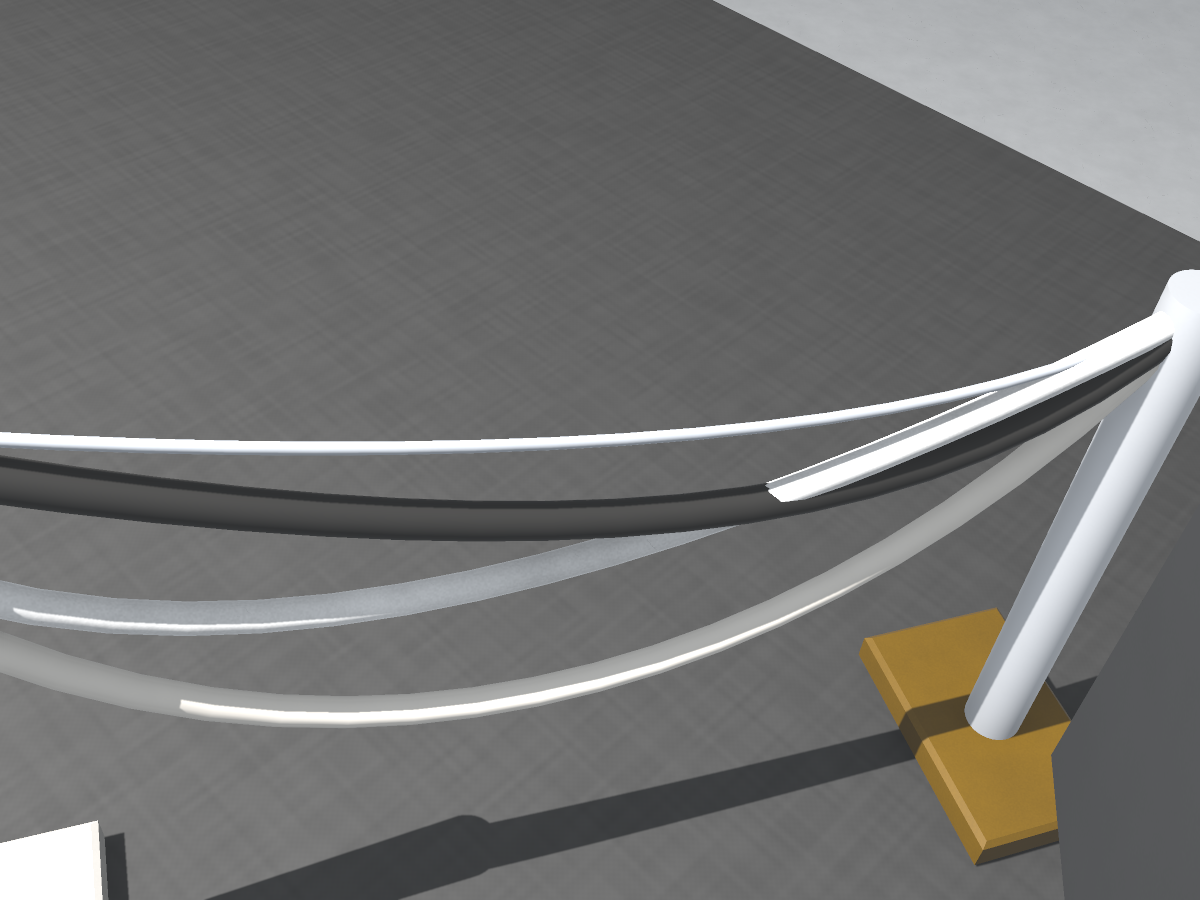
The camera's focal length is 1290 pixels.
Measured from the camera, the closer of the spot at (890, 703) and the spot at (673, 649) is the spot at (673, 649).
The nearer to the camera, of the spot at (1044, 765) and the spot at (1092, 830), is the spot at (1092, 830).
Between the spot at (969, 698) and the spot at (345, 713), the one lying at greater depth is the spot at (969, 698).
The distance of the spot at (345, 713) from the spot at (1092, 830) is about 19.9 cm.
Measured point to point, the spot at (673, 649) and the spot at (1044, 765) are 17.8 cm apart.
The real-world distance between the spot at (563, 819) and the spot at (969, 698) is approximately 15.9 cm.
